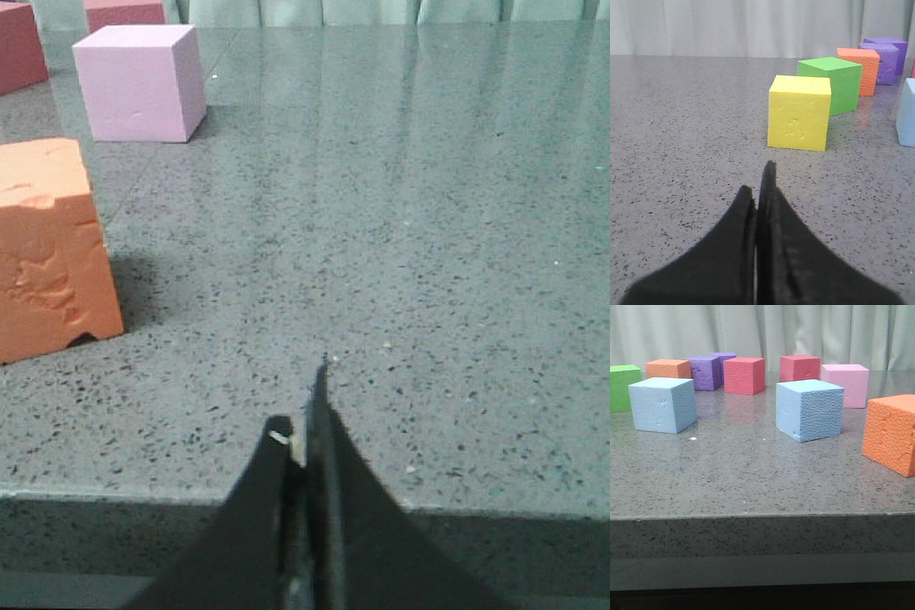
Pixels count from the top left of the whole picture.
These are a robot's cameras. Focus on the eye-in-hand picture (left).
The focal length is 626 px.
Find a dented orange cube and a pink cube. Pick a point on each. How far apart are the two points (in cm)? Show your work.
Dented orange cube: at (5, 253), depth ≈ 20.7 cm
Pink cube: at (138, 82), depth ≈ 39.0 cm
Difference across the image ≈ 11.7 cm
Depth difference = 39.0 - 20.7 = 18.3 cm
Straight-line distance = √(difference across the image² + depth difference²) = √(11.7² + 18.3²) = 21.7 cm
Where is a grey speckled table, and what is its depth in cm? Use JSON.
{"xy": [463, 253], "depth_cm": 28.1}
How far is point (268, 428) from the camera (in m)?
0.106
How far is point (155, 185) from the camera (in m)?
0.355
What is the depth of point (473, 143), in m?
0.394
